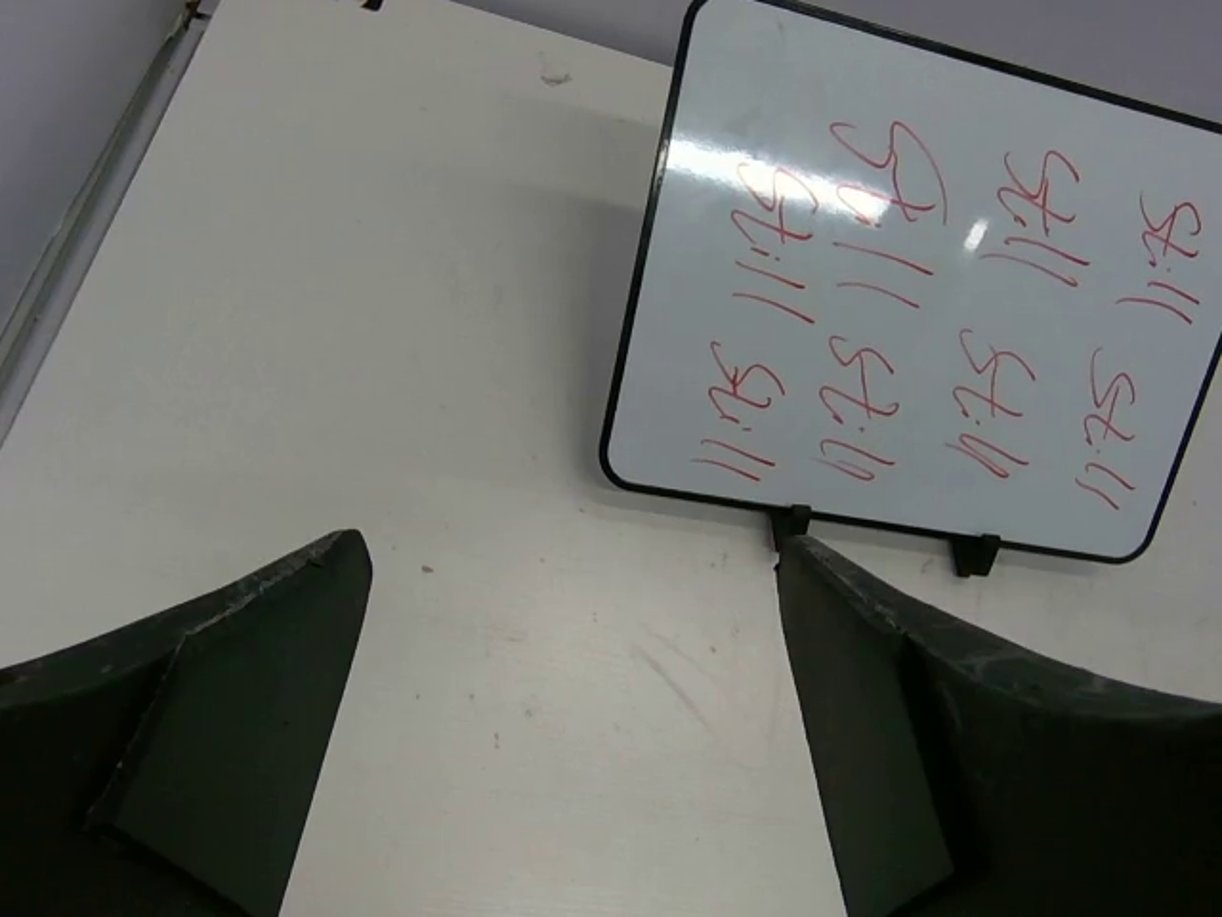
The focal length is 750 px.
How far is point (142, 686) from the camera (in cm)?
7.5
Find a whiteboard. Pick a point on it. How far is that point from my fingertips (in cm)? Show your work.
Where the fingertips would meet: pixel (569, 550), depth ≈ 14.9 cm
Whiteboard: pixel (927, 310), depth ≈ 47.7 cm
Ahead = object depth - fingertip depth = 47.7 - 14.9 = 32.8 cm
Right of the fingertips ≈ 21.7 cm
Down from the fingertips ≈ -11.6 cm
Straight-line distance = sqrt(ahead^2 + right^2 + down^2) = sqrt(32.8^2 + 21.7^2 + (-11.6)^2) = 41.0 cm
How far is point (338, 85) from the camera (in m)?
0.575
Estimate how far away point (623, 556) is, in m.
0.489
